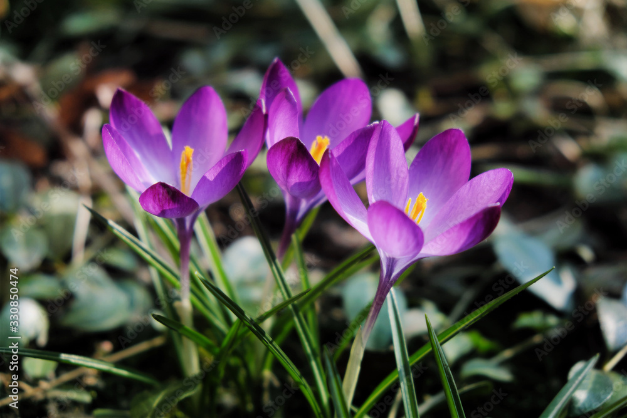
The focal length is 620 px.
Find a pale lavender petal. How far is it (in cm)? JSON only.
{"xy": [200, 132], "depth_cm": 21.5}
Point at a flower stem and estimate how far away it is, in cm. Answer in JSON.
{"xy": [184, 300], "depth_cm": 21.3}
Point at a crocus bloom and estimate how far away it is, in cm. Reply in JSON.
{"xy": [416, 202], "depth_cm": 19.6}
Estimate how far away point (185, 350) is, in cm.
22.5
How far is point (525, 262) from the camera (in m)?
0.28
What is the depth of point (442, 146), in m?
0.20
